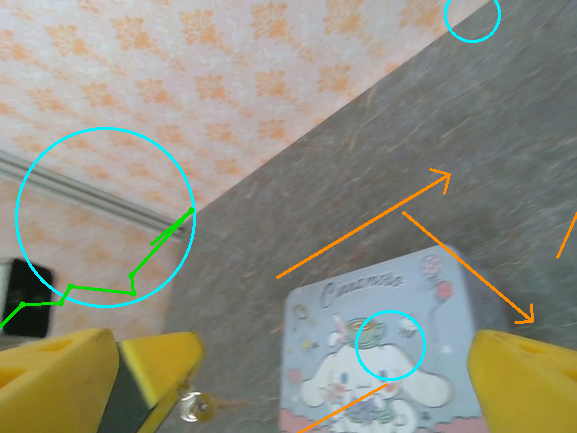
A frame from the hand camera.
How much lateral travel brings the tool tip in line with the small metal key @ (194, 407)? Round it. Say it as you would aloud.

two inches to the left

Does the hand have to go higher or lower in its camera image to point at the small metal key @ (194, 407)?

down

